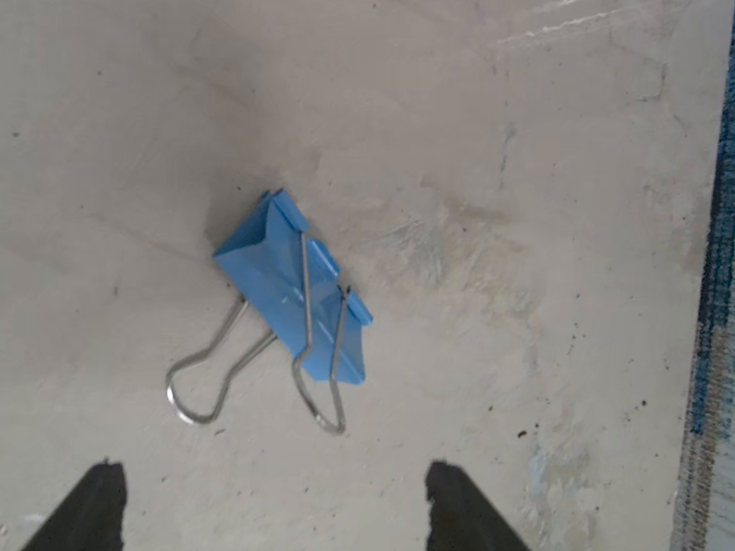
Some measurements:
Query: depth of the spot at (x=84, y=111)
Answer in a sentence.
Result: It's about 11.8 centimetres away.
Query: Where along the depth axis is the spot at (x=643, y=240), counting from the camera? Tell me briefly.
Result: 28.5 centimetres, roughly.
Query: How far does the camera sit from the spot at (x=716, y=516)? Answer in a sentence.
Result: It's 37.9 centimetres away.
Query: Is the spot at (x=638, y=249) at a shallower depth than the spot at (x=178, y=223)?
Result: No.
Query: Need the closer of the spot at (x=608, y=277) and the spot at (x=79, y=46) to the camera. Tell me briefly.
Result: the spot at (x=79, y=46)
